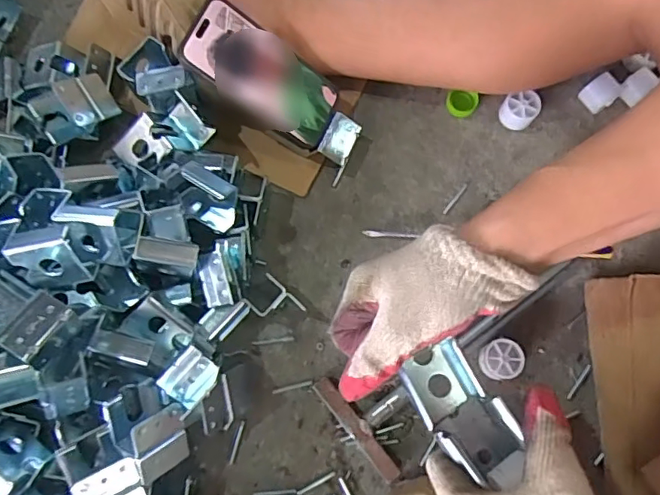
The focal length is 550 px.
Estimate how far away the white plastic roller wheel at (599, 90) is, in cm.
54.9
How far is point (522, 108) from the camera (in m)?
0.530
